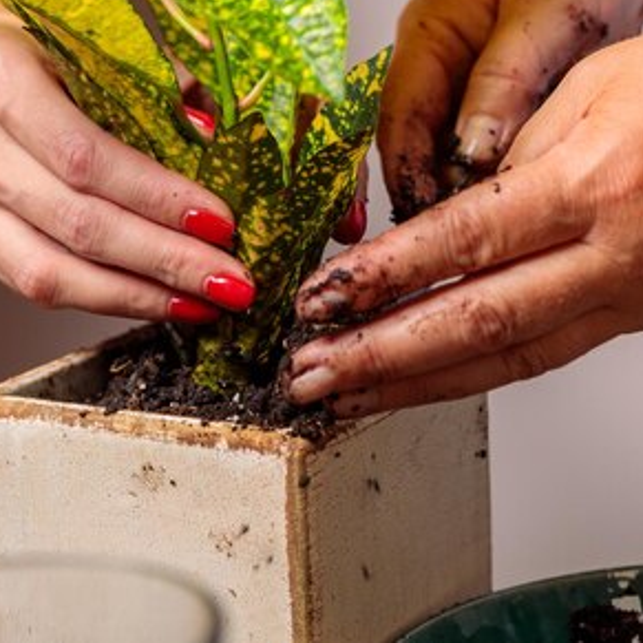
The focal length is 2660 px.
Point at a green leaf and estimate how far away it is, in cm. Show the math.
Location: (283, 217)
Edges: (213, 385), (385, 49)
Apparent span = √((385 − 213)² + (385 − 49)²) = 377 px
Actual span ≈ 11.6 cm
Depth = focal length × actual span ÷ apparent span = 2660 × 11.6 ÷ 377 = 81.8 cm
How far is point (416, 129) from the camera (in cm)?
90.5
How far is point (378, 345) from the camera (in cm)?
76.7
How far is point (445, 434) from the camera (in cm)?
83.5
